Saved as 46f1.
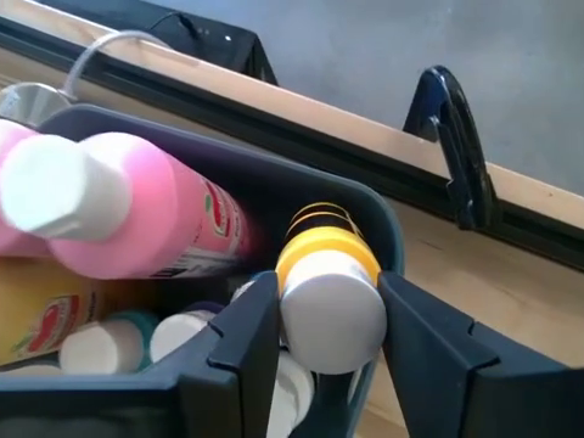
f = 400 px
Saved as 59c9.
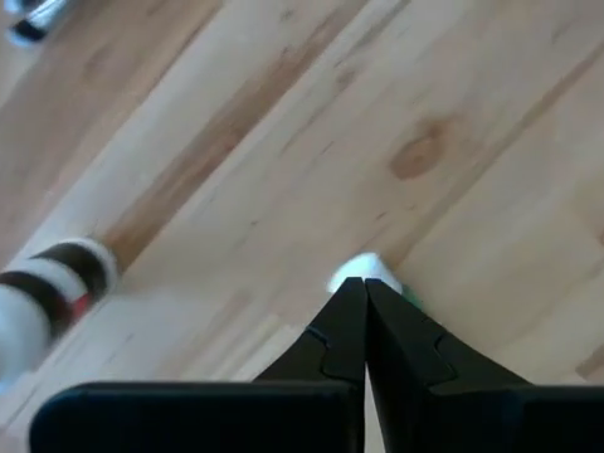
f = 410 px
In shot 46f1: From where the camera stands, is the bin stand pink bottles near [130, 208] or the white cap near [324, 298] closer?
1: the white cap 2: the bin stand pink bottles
1
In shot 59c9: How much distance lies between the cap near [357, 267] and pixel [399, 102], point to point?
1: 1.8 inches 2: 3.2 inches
2
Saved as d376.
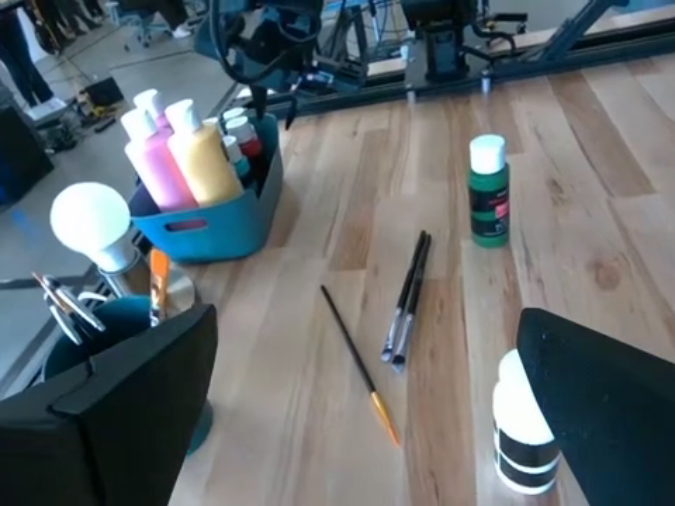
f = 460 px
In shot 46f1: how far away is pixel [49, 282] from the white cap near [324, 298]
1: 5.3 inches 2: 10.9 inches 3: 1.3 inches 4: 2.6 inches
1
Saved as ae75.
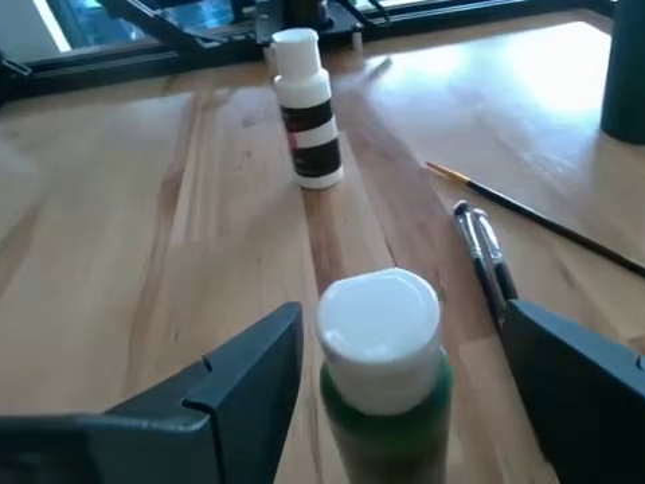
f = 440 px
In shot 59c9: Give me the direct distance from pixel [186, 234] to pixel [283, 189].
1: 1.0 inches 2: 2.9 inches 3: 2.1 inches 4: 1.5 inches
3
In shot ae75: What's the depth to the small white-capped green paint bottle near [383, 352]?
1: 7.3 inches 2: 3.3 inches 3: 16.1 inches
2
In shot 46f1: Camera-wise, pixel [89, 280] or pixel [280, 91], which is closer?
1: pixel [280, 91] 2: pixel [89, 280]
2
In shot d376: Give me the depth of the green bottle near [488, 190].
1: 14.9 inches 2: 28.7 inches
1
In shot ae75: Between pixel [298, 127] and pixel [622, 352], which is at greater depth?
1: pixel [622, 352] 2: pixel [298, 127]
2
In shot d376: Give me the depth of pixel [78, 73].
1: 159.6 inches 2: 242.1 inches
1
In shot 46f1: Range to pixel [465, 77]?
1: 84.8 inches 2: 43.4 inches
2
